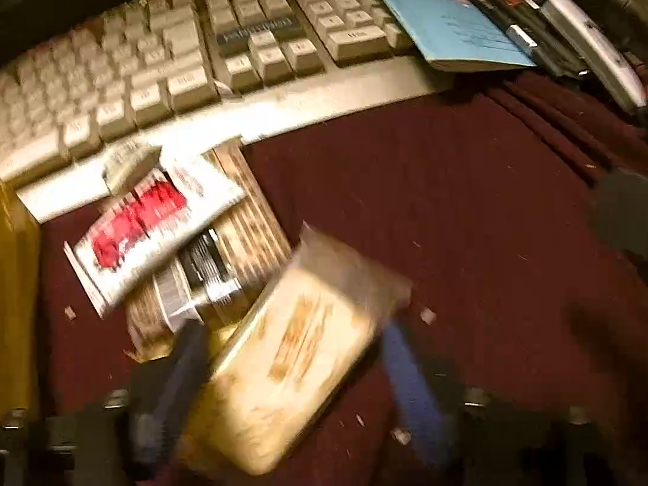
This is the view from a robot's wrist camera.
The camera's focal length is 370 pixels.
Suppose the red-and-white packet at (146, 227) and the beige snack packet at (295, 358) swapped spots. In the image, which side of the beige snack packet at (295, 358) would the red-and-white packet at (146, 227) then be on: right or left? right
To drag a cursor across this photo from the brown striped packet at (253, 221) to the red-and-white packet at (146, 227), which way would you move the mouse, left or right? left
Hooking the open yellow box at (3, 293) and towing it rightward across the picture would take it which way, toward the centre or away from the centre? toward the centre
